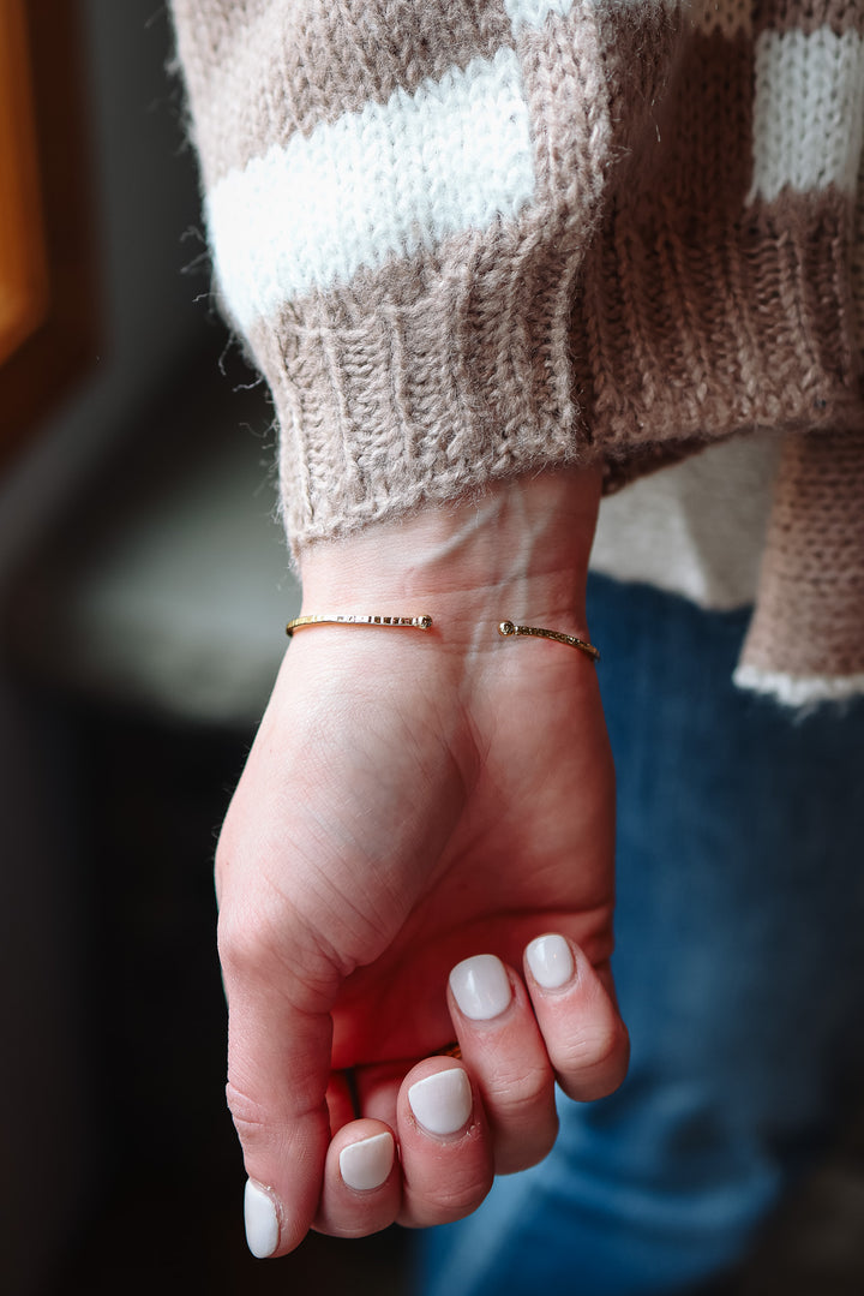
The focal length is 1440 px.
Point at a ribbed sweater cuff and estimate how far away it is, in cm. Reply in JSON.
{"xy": [423, 386], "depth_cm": 26.4}
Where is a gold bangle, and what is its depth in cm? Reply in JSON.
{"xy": [427, 625], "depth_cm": 27.4}
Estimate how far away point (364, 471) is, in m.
0.266
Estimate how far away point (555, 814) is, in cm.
29.3
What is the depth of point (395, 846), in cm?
27.6
